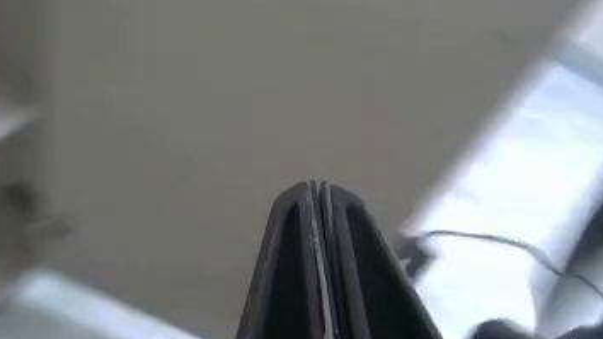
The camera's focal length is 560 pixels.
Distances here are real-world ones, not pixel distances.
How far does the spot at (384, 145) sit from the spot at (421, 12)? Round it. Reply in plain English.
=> My estimate is 0.12m.
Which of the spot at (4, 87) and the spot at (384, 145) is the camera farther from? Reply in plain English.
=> The farther one is the spot at (4, 87).
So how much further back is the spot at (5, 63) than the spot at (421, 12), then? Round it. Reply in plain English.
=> Depth difference is 0.14m.
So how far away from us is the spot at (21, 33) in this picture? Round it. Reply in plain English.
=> 0.52m, roughly.
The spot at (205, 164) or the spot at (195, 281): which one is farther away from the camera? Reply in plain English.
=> Probably the spot at (195, 281).
